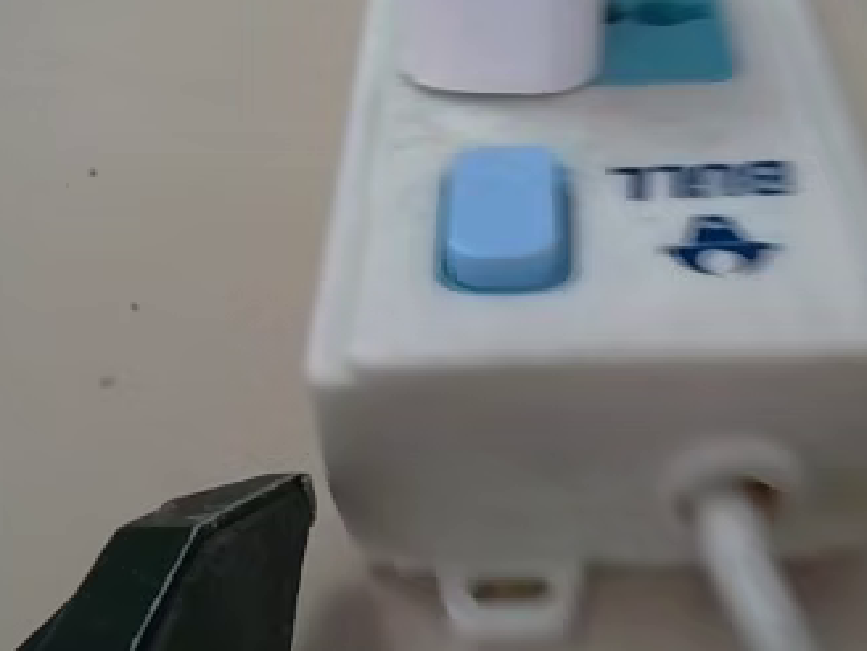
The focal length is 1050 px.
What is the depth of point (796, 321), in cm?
9.5
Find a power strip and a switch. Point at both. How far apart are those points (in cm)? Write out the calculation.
Power strip: at (619, 295), depth ≈ 9.7 cm
Switch: at (506, 194), depth ≈ 10.3 cm
Offset in the image plane ≈ 1.5 cm
Depth offset = 10.3 - 9.7 = 0.6 cm
Straight-line distance = sqrt(offset in the image plane^2 + depth offset^2) = sqrt(1.5^2 + 0.6^2) = 1.6 cm
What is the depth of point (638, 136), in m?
0.114
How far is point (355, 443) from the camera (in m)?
0.098
